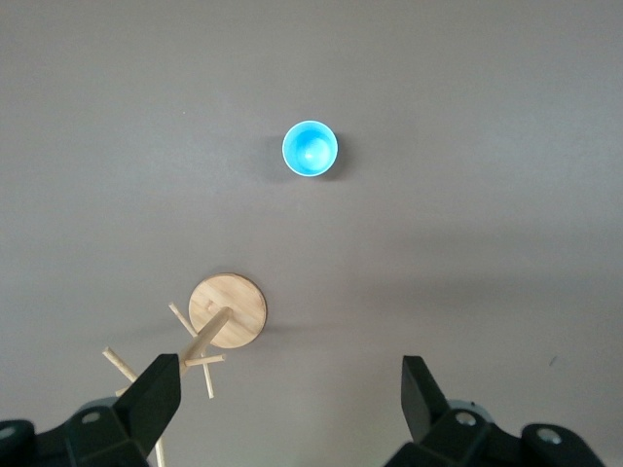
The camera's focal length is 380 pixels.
What is the depth value of pixel (563,102)?
a) 0.573 metres b) 0.982 metres
a)

Using depth, how far is pixel (604,117) from pixel (553,231)?
a) 0.187 metres b) 0.094 metres c) 0.369 metres
a)

Work out how far pixel (553,231) is from the camera's viewpoint.
a) 0.600 metres b) 0.875 metres
a)

depth of pixel (107,244)
a) 0.337 metres b) 0.646 metres
b)

